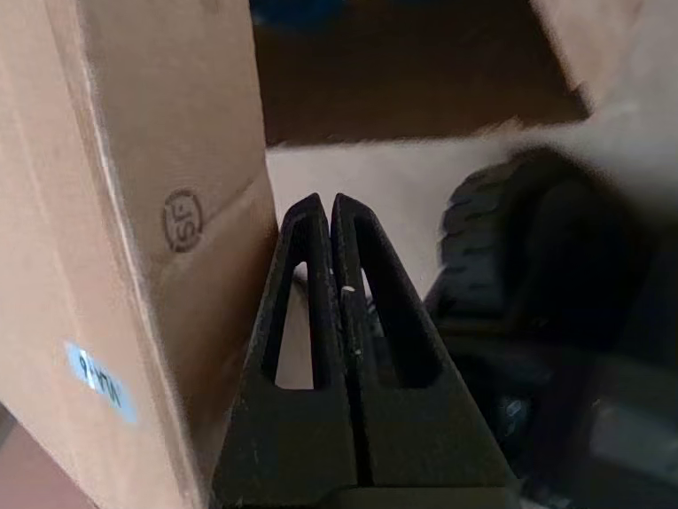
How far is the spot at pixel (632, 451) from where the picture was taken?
274 millimetres
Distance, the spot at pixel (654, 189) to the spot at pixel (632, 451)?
231 millimetres
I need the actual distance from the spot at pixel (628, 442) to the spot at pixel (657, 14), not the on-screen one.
217 millimetres
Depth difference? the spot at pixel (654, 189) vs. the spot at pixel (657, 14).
123 millimetres
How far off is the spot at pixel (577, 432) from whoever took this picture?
282 millimetres
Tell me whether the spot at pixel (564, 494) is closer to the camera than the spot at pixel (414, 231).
Yes
